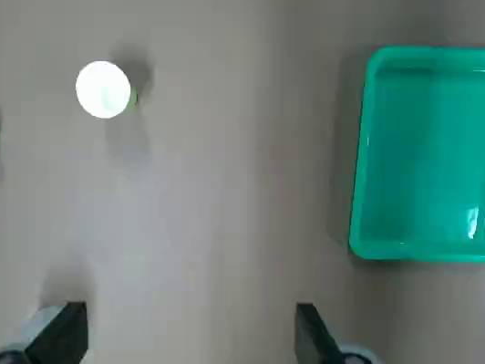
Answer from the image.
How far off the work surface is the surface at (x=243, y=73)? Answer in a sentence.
Measured up from the work surface, the surface at (x=243, y=73) is at 0.0 cm.
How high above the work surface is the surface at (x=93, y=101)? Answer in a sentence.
Measured up from the work surface, the surface at (x=93, y=101) is at 9.2 cm.
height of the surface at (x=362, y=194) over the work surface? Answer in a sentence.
Relative to the work surface, the height of the surface at (x=362, y=194) is 3.0 cm.
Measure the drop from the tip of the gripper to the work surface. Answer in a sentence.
To bring its tips level with the work surface, the hand must descend 43.9 cm.
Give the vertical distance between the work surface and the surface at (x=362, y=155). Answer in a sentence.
The surface at (x=362, y=155) is 2.8 cm above the work surface.
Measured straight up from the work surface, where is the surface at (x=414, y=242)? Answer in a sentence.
Measured up from the work surface, the surface at (x=414, y=242) is at 1.5 cm.
